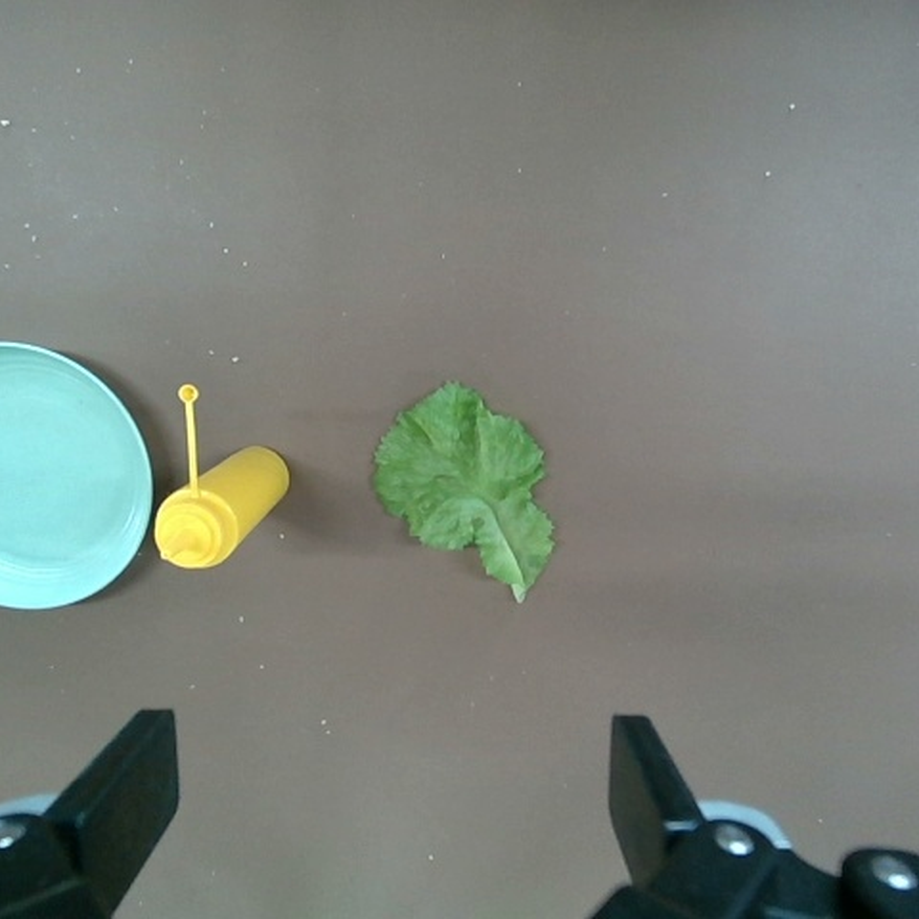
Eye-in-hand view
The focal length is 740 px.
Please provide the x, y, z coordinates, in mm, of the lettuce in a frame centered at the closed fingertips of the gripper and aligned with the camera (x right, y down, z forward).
(18, -56, 383)
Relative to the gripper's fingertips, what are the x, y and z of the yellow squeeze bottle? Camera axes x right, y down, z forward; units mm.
(-123, -30, 247)
